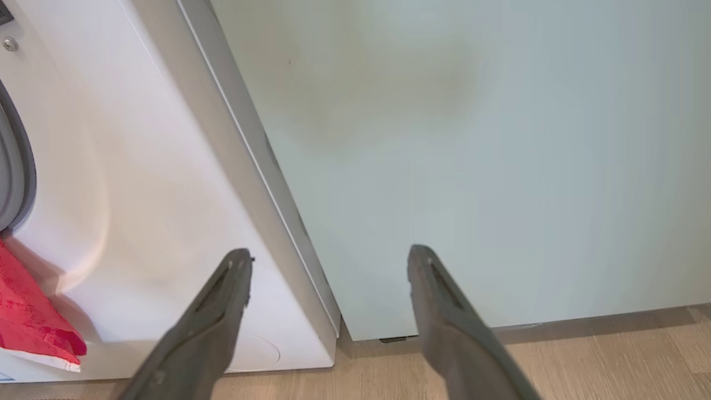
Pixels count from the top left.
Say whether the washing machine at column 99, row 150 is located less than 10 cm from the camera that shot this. Nope.
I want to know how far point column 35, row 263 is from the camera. About 37.0 cm.
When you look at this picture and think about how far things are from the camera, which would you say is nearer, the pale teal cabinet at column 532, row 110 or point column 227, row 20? Point column 227, row 20.
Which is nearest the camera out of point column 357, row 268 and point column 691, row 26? Point column 691, row 26.
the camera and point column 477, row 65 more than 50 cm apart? Nope.
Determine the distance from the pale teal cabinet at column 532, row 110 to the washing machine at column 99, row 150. About 29.2 cm.
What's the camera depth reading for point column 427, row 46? About 21.7 cm.
